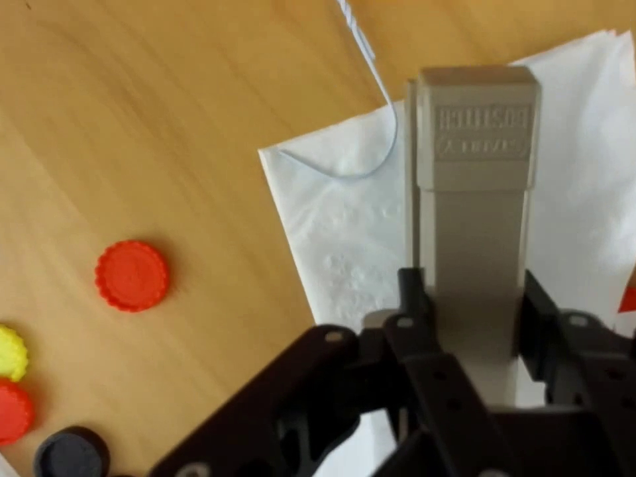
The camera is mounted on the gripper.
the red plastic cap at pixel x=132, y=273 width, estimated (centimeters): 3.3
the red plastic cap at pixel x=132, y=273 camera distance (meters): 0.219
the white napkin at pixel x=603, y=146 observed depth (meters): 0.194
